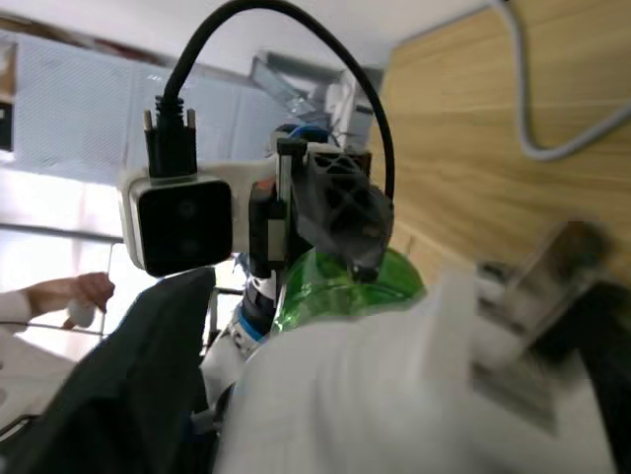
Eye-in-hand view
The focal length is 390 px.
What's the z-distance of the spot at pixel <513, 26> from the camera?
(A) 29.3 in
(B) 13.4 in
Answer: B
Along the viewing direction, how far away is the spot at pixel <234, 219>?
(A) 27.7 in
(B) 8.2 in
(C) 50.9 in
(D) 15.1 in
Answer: B
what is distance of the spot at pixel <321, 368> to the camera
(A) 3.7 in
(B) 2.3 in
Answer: A
